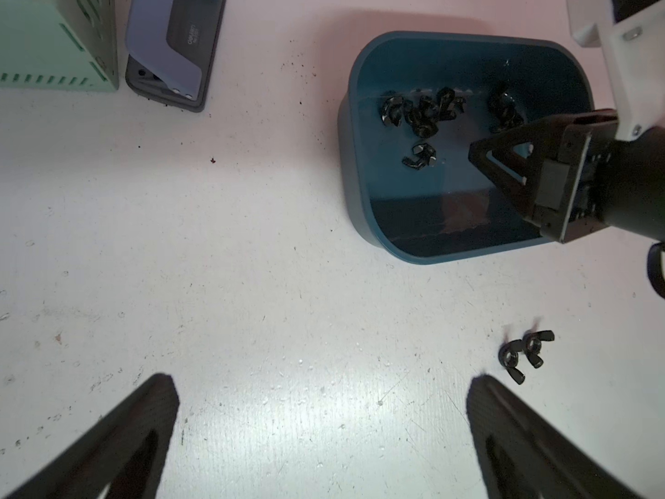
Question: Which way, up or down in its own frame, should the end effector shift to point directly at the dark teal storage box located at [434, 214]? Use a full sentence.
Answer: In the tool frame, the vertical direction toward the dark teal storage box located at [434, 214] is down.

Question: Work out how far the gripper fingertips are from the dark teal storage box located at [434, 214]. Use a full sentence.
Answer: From the fingertips, the distance to the dark teal storage box located at [434, 214] comes to 244 mm.

